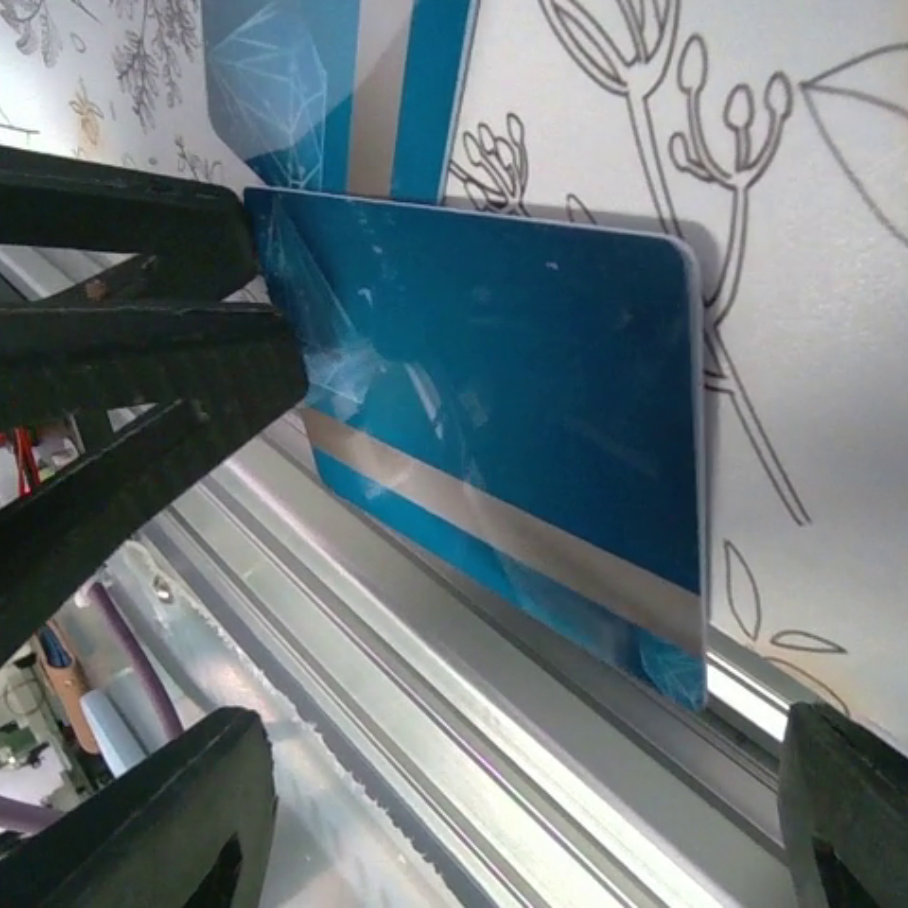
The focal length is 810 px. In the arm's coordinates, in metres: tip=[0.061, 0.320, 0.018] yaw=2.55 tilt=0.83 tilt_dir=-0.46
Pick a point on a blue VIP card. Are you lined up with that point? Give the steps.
Blue VIP card: pixel (496, 330)
Going straight down, the gripper lands at: (609, 695)
Gap right in the picture ≈ -0.019 m
Gap up in the picture ≈ 0.044 m
Picture right, in the arm's axes = (cos(yaw), sin(yaw)) = (cos(2.55), sin(2.55)) = (-0.830, 0.558)
Picture up, in the arm's axes = (-sin(yaw), cos(yaw)) = (-0.558, -0.830)
Move = gap right × picture right + gap up × picture up = -0.019 × (-0.830, 0.558) + 0.044 × (-0.558, -0.830) = (-0.009, -0.047) m
Goal = tip + move = (0.061, 0.320) + (-0.009, -0.047) = (0.052, 0.273) m
Length of the move = √((-0.009)² + (-0.047)²) = 0.048 m
Lined up (within 0.02 m)? 0.048 ≥ 0.02, so no
